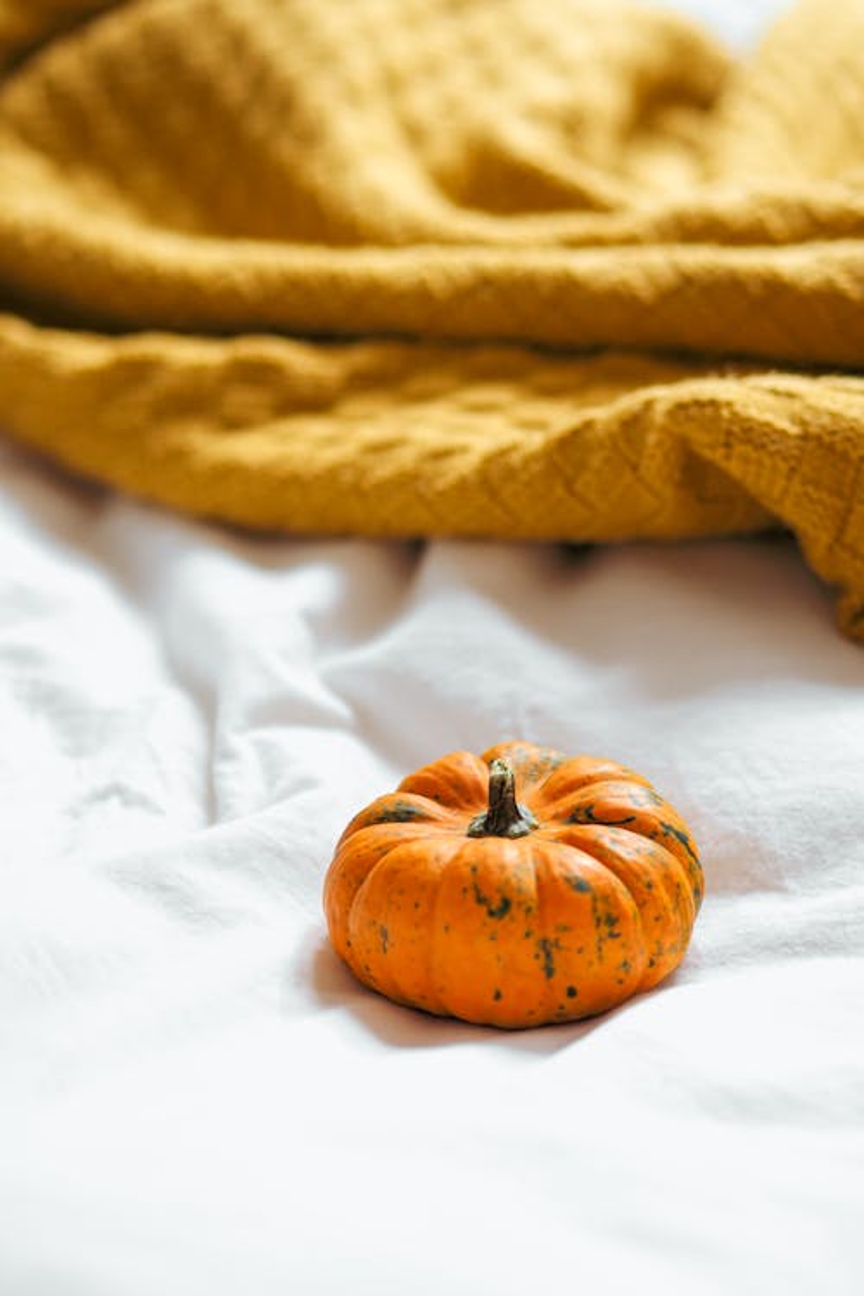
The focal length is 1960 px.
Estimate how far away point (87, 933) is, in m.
0.441
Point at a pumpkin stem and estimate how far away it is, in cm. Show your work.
Pixel: (503, 806)
Edge pixels: (501, 835), (503, 759)
Span in pixels = sqrt((503 - 501)^2 + (835 - 759)^2) = 76 px
Actual span: about 1.7 cm
Distance from the camera = focal length * actual span / span in pixels = 1960 * 1.7 / 76 = 43.8 cm
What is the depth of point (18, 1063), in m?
0.405
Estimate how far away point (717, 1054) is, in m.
0.401
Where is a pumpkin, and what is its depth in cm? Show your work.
Pixel: (514, 889)
Edge pixels: (327, 899), (700, 875)
Span in pixels = sqrt((700 - 327)^2 + (899 - 875)^2) = 374 px
Actual span: about 8.2 cm
Distance from the camera = focal length * actual span / span in pixels = 1960 * 8.2 / 374 = 43.0 cm
